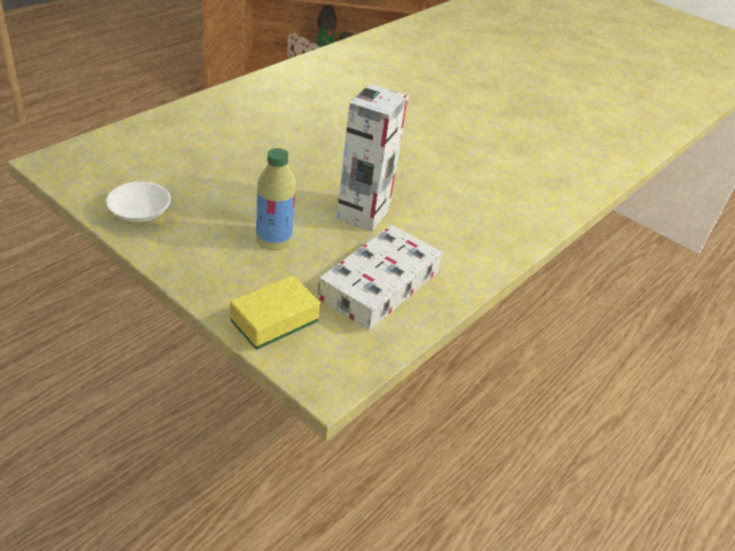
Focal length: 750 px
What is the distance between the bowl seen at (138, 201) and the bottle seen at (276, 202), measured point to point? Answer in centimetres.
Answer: 25.8
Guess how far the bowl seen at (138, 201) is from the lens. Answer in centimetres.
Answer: 118.6
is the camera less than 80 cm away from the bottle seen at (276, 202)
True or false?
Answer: False
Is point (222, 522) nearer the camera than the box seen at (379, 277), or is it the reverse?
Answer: box seen at (379, 277)
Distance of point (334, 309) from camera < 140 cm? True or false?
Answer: True
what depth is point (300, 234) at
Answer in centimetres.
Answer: 117.6
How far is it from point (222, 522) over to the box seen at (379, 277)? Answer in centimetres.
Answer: 74.5
